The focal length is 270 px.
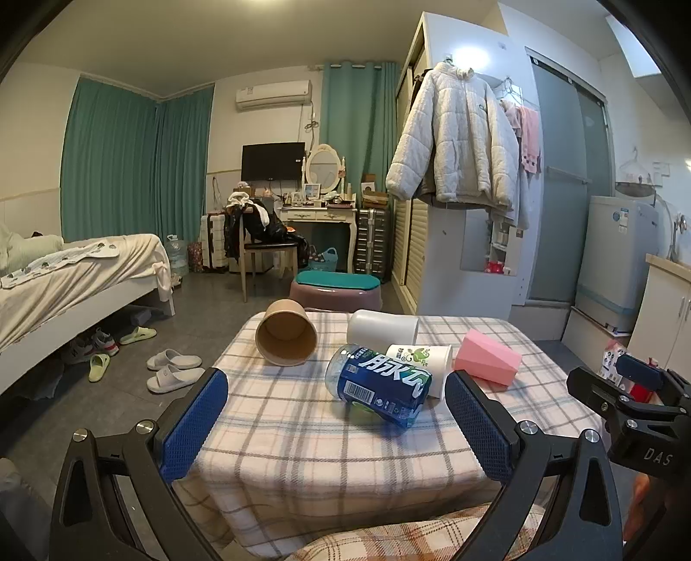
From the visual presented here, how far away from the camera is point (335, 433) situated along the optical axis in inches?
10.22

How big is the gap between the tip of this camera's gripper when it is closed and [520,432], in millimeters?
92

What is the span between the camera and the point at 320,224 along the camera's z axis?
2.602 m

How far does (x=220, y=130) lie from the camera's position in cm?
256.6

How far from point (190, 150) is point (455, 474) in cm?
377.6

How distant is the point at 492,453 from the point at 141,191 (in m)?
3.920

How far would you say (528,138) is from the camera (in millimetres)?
958

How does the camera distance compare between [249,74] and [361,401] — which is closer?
[361,401]

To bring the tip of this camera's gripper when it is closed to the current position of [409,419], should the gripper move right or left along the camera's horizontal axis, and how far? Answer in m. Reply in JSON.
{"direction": "right", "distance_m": 0.077}

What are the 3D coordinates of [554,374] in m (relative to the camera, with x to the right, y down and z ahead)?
(0.378, 0.136, 0.327)

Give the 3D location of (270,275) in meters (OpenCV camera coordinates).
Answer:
(-0.666, -0.209, 2.673)

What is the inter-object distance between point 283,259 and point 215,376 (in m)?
2.735

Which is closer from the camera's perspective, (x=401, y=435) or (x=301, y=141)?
(x=401, y=435)

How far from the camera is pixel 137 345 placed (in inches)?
48.46

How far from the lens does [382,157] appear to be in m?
2.514

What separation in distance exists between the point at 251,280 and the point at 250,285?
167mm

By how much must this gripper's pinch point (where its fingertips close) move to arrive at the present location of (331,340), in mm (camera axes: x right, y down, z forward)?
(-7, 44, 326)

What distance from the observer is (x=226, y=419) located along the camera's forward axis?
0.264 meters

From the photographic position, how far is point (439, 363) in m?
0.287

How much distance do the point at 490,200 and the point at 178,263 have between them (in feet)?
9.252

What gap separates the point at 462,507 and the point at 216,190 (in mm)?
3416

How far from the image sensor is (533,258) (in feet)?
4.198

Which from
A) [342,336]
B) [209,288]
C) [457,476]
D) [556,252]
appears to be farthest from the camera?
[209,288]

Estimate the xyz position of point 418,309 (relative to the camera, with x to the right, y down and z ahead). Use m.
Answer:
(0.452, 0.075, 1.406)

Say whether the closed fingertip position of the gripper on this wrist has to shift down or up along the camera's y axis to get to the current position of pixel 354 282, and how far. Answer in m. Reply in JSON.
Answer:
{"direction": "up", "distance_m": 0.081}

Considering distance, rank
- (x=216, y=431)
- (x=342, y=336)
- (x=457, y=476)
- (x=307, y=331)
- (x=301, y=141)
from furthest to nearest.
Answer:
(x=301, y=141) → (x=342, y=336) → (x=307, y=331) → (x=216, y=431) → (x=457, y=476)

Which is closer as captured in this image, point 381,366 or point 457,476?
point 457,476
